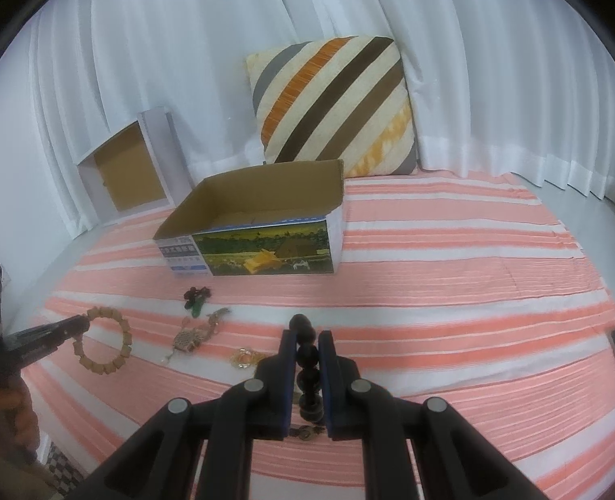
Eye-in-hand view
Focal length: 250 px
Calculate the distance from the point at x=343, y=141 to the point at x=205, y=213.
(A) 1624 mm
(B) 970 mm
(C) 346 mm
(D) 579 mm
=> C
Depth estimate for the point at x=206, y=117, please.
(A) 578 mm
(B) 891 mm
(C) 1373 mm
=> A
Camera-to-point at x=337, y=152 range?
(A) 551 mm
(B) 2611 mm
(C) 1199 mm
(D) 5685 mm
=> A
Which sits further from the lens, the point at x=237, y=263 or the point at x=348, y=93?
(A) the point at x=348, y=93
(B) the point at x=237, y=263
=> A
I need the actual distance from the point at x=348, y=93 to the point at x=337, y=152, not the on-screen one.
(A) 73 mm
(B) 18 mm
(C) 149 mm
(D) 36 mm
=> C
